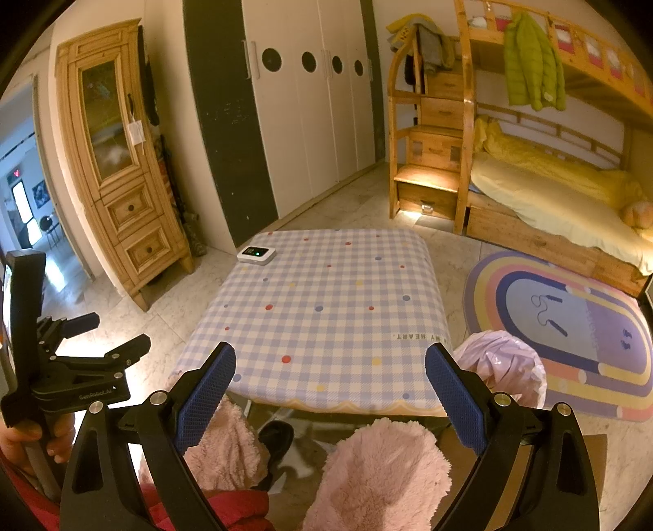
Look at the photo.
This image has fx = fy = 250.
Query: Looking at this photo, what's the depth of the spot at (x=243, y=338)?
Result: ~0.421 metres
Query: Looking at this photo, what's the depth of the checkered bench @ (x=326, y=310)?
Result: ~0.456 metres
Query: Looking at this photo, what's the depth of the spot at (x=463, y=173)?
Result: ~1.156 metres
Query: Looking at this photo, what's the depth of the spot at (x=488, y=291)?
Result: ~1.004 metres
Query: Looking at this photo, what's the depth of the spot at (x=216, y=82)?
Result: ~0.874 metres
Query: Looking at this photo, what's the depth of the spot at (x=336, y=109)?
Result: ~1.711 metres
